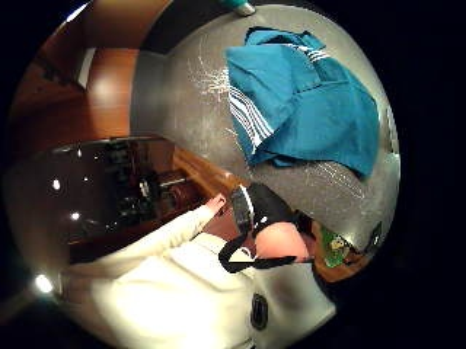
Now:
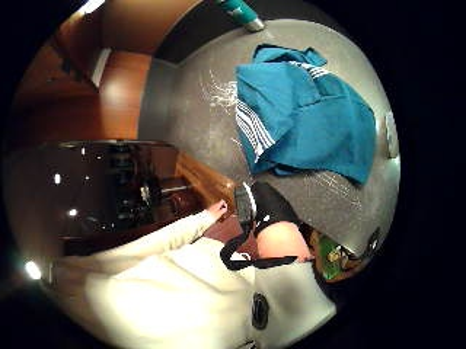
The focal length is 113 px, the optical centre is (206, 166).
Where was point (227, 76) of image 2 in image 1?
[218, 62]
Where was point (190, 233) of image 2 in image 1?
[189, 230]
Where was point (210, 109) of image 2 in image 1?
[202, 98]
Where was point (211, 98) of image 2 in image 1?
[203, 86]
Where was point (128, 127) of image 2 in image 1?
[120, 124]
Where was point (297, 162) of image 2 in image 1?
[298, 152]
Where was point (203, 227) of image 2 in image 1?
[202, 222]
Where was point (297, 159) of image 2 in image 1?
[298, 149]
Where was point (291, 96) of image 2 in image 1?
[289, 80]
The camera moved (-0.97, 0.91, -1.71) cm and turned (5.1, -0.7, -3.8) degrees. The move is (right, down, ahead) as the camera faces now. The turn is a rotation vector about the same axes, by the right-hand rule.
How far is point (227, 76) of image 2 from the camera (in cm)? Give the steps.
In image 1: (218, 62)
Lens distortion: too large to triangulate
Depth by eye ≈ 32.6 cm
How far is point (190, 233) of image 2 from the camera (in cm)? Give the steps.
In image 1: (189, 230)
Lens distortion: too large to triangulate
Depth by eye ≈ 29.8 cm
